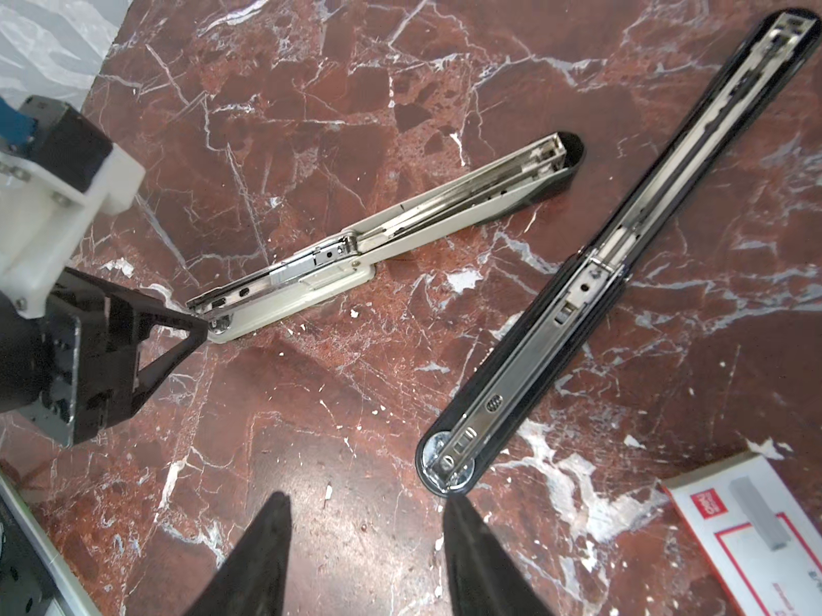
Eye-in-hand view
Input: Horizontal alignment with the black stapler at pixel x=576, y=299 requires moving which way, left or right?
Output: right
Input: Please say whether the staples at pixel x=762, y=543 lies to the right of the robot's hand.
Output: yes
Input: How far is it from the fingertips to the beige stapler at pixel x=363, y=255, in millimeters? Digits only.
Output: 163
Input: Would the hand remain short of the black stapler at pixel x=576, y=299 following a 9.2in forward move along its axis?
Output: no
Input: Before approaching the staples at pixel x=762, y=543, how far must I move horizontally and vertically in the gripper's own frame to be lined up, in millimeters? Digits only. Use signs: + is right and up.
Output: [170, -60]
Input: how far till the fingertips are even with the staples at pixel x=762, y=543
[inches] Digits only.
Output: 1.0
